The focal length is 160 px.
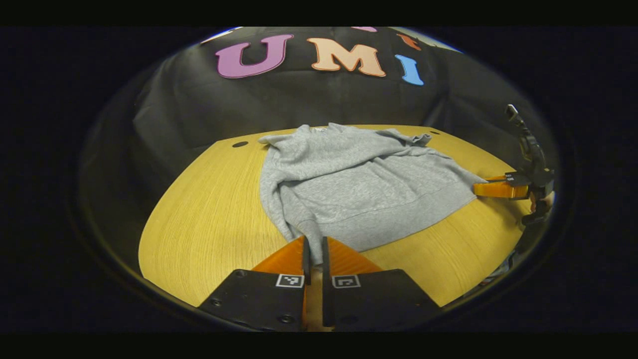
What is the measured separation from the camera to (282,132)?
618 mm

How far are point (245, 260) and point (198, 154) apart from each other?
2.228 feet

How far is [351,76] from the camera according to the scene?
54.7 centimetres

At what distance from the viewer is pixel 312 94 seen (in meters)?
0.585

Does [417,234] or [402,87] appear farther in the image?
[402,87]

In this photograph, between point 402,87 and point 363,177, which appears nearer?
point 363,177

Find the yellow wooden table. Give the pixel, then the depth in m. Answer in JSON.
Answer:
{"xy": [209, 224], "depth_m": 0.174}

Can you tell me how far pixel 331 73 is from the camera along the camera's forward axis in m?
0.529

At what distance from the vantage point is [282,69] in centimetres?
48.4

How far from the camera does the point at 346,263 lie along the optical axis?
0.095 m

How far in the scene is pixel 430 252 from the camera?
0.127 m

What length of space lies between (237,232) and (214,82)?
669mm

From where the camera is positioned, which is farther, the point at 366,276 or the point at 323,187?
the point at 323,187

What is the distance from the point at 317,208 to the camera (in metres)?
0.191

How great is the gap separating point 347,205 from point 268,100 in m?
0.614

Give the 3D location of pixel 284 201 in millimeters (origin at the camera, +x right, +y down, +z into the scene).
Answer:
(-44, 27, 200)

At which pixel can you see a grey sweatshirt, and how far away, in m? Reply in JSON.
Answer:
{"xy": [358, 184], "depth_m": 0.238}

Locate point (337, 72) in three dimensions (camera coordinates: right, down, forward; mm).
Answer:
(81, -542, 530)

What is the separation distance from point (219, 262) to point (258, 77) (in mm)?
709
